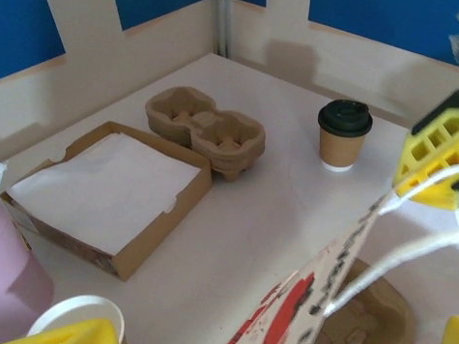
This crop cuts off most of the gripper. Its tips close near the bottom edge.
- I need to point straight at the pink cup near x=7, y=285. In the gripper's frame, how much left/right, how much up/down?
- 0.285 meters to the left, then 0.187 meters down
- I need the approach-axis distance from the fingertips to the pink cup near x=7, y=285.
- 0.247 meters
